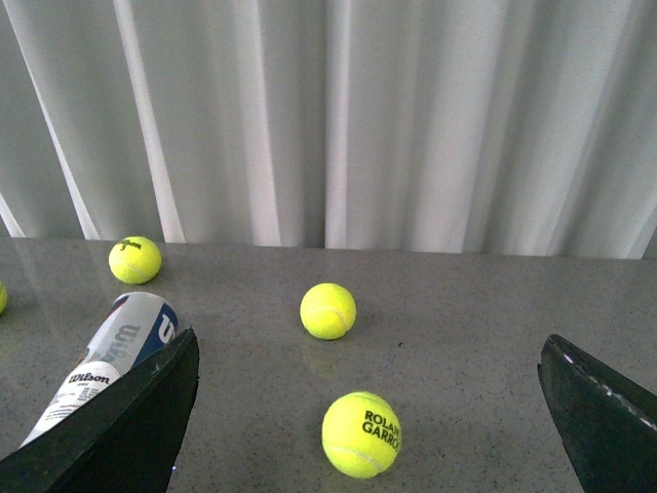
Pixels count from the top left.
* **the tennis can at 113,349/the spot at pixel 14,171 farther from lens:** The spot at pixel 14,171
* **sensor-to-spot at pixel 353,277 distance:** 634 mm
* **camera-to-spot at pixel 182,84 distance:** 595 mm
* **camera-nearest of the spot at pixel 139,378 and the spot at pixel 244,173:** The spot at pixel 139,378
* **depth to the spot at pixel 356,67:** 544 mm
